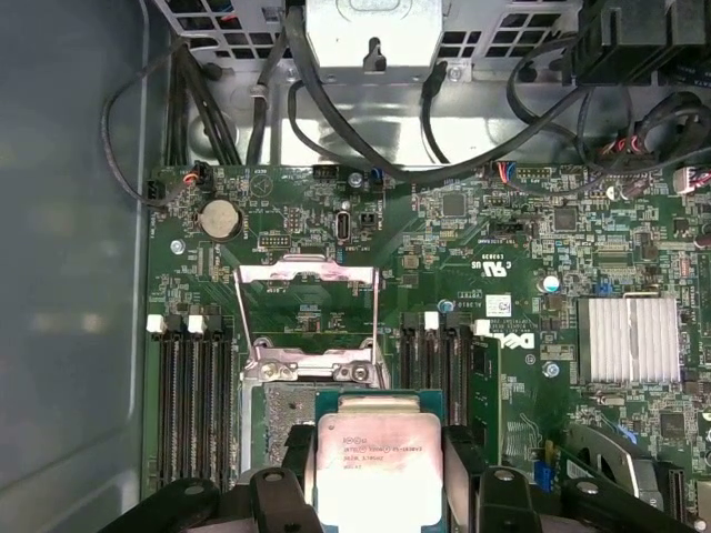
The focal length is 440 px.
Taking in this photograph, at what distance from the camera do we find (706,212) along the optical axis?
22.8cm

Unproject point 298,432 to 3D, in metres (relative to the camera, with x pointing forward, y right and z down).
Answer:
(0.148, -0.018, 0.054)

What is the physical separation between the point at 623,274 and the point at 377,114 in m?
0.158

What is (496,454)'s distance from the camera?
0.627ft

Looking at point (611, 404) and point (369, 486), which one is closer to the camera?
point (369, 486)

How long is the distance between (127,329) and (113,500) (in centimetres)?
8.1

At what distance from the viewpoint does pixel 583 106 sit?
0.224m

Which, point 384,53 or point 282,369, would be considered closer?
point 384,53

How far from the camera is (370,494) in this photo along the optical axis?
0.492 feet

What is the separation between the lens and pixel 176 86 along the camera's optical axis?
253mm

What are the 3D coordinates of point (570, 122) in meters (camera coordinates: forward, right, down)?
(0.234, 0.116, -0.080)

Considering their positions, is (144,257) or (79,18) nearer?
(79,18)

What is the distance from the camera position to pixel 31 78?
0.154 metres

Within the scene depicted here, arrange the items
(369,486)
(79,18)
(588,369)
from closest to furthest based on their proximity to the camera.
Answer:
(369,486), (79,18), (588,369)

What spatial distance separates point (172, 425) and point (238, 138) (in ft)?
0.529

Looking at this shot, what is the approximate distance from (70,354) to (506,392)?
0.200m

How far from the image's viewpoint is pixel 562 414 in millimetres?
223

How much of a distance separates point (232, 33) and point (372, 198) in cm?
11.0

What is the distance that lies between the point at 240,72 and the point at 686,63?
0.710ft

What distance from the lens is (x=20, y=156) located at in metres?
0.149

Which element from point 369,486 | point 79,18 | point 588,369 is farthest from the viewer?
point 588,369

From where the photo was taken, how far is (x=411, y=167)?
24.1 centimetres

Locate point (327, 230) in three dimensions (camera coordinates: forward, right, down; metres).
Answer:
(0.232, -0.013, -0.022)
